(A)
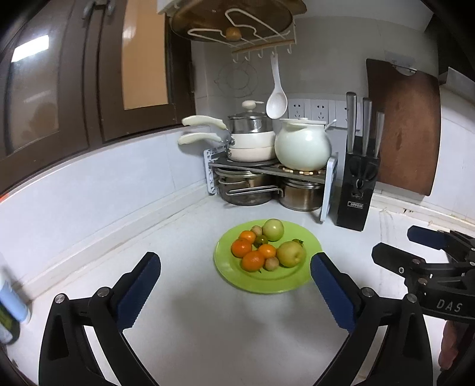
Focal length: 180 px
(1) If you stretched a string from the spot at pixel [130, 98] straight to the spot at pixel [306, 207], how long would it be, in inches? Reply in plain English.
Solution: roughly 24.7 inches
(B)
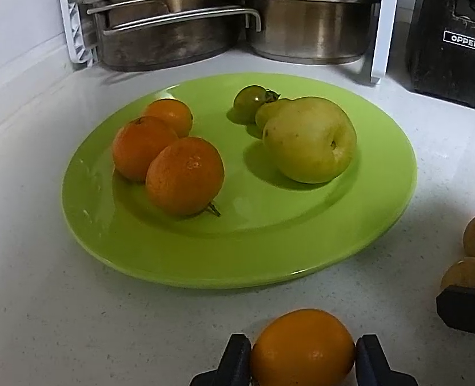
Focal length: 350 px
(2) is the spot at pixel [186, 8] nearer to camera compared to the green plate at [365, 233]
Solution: No.
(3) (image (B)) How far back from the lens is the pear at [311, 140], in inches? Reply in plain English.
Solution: Close to 6.9 inches.
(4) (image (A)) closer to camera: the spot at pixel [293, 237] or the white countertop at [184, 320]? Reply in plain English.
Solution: That's the white countertop at [184, 320].
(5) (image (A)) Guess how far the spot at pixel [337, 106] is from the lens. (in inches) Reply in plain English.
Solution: The depth is 18.1 inches.
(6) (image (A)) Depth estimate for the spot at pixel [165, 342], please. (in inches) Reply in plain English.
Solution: The camera is 7.8 inches from the spot at pixel [165, 342].
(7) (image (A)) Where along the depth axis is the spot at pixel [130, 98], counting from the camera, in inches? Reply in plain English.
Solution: 16.5 inches from the camera.
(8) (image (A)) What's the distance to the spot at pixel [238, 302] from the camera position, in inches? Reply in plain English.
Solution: That's 10.7 inches.
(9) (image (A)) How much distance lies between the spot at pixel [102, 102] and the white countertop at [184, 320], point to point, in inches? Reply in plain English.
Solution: roughly 21.8 inches
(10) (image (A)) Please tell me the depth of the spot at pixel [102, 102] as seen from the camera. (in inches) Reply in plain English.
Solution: Looks like 13.7 inches.
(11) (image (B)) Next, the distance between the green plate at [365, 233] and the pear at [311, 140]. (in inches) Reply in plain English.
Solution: About 2.2 inches apart.
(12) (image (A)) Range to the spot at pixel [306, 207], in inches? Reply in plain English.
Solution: Somewhere near 20.1 inches.
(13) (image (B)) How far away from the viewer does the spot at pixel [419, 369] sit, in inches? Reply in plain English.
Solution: It's about 4.5 inches away.
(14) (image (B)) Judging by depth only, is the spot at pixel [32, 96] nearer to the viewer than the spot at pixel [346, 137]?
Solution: No.
